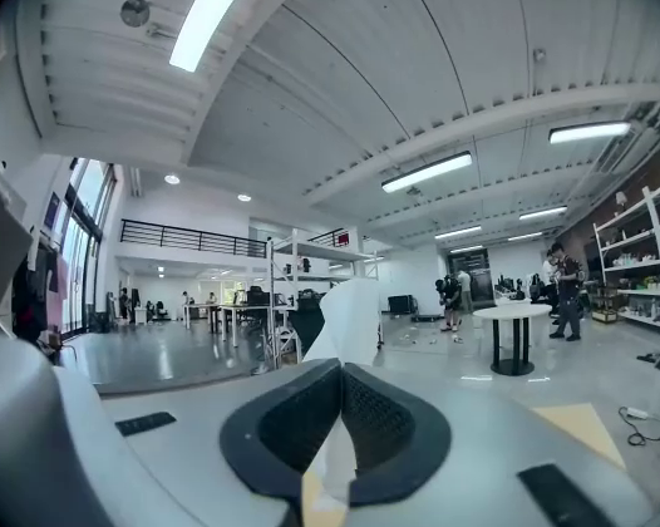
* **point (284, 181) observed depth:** 271.9 centimetres
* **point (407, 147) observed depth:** 190.7 centimetres
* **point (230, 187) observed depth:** 233.1 centimetres
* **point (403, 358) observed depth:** 273.3 centimetres
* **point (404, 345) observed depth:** 339.3 centimetres
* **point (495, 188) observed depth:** 264.7 centimetres
